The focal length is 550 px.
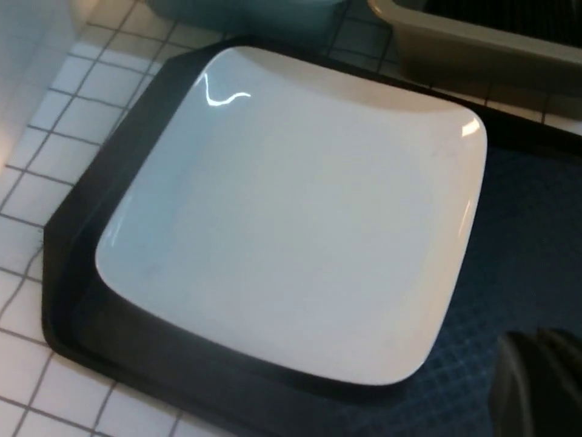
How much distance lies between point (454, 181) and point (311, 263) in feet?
0.419

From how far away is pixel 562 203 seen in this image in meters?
0.413

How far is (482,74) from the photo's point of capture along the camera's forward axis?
429 millimetres

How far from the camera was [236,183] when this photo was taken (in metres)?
0.426

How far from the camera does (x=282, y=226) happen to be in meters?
0.408

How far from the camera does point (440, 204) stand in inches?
15.96

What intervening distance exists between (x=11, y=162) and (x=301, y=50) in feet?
0.829

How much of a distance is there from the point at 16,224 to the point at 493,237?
1.169ft

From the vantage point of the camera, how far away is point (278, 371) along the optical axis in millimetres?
361

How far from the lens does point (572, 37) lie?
1.573 ft

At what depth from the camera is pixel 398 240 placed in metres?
0.396

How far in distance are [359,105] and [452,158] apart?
89mm

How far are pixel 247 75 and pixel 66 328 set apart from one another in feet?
0.784

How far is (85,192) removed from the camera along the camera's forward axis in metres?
0.399

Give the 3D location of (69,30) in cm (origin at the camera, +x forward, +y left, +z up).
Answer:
(49.4, 18.9, 16.1)

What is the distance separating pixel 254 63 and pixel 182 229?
0.523 feet

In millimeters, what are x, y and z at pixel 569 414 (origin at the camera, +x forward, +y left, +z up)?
(78, -41, -29)

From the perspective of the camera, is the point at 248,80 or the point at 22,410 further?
the point at 248,80

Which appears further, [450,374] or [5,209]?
[5,209]

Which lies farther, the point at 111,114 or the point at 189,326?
the point at 111,114

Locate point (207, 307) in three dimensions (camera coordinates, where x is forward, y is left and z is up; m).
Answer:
(0.380, 0.057, -0.061)
